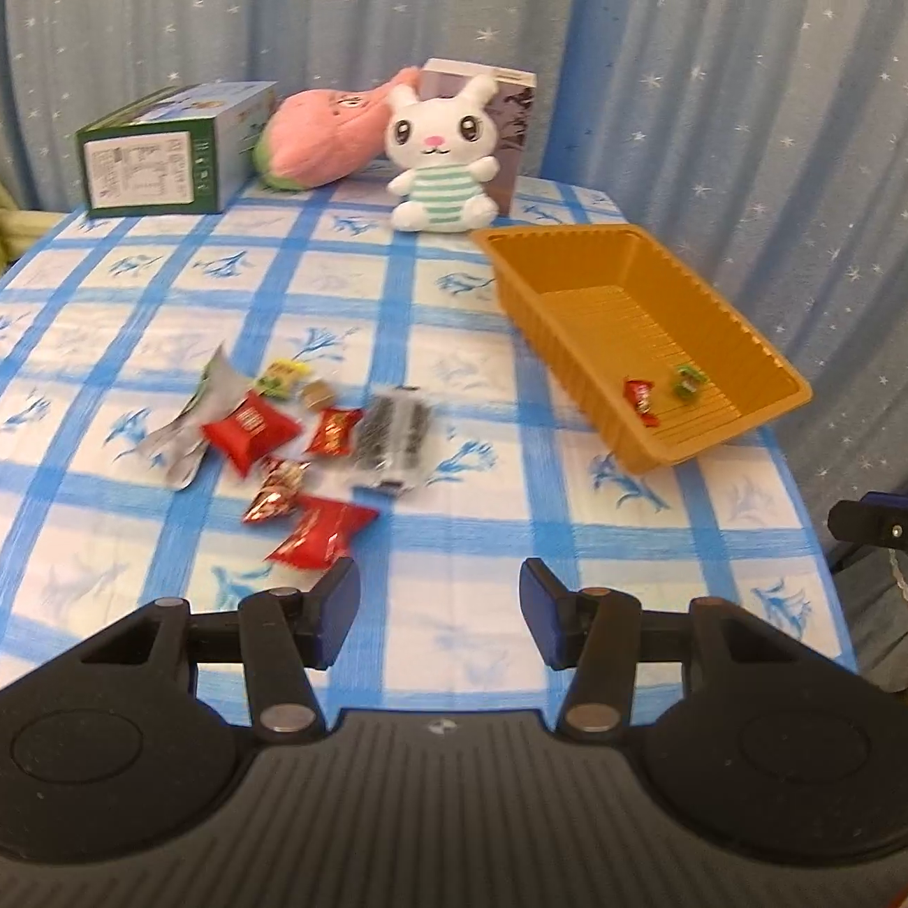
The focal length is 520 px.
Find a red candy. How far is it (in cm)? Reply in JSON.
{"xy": [254, 430], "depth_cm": 32.1}
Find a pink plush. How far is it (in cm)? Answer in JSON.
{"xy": [324, 133], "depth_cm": 54.4}
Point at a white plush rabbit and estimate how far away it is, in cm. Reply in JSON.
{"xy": [445, 140], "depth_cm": 48.8}
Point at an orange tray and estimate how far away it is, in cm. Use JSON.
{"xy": [603, 304], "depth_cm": 50.8}
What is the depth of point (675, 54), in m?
0.568
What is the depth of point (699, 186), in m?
0.712
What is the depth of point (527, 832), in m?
0.041
